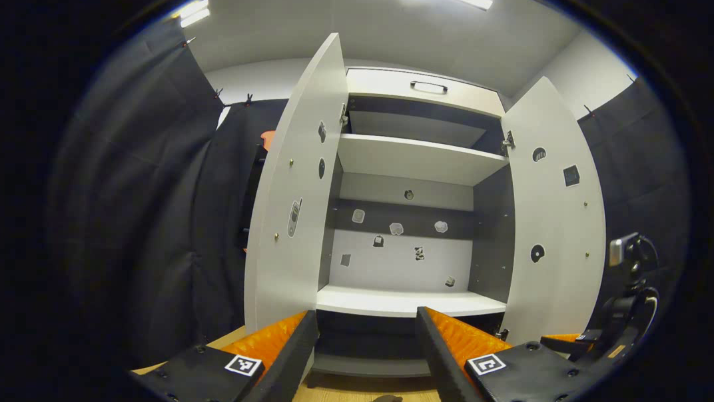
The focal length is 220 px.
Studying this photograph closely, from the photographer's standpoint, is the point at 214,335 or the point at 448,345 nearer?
the point at 448,345

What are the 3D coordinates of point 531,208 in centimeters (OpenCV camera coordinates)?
(38.5, 1.0, 35.4)

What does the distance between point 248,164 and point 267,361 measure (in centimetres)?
105.7

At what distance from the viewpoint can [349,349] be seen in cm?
47.3

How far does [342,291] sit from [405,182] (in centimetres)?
44.8

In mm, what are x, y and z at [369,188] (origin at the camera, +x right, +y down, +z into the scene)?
(44, -49, 715)

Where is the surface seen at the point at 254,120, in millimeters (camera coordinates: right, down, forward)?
(-577, -520, 1020)

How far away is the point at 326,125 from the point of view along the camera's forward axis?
384 millimetres

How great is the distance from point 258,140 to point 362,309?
1.006 m

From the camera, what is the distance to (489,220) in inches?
21.87

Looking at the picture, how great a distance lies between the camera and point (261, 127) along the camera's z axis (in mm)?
1006

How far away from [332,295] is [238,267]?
639 millimetres

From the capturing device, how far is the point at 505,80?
1435 mm

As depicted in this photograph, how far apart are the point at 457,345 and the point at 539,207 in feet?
1.379

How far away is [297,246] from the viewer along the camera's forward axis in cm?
29.5

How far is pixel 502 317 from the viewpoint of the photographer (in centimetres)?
36.1

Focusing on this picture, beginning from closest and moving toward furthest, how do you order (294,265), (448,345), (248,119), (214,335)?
1. (448,345)
2. (294,265)
3. (214,335)
4. (248,119)

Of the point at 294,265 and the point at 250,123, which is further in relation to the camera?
the point at 250,123

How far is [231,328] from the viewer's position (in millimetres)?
805

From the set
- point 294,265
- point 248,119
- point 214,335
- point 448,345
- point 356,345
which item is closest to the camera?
point 448,345

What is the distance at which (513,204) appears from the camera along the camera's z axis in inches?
17.24

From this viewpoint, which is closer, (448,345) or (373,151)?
(448,345)

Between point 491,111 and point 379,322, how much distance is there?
2.720 feet
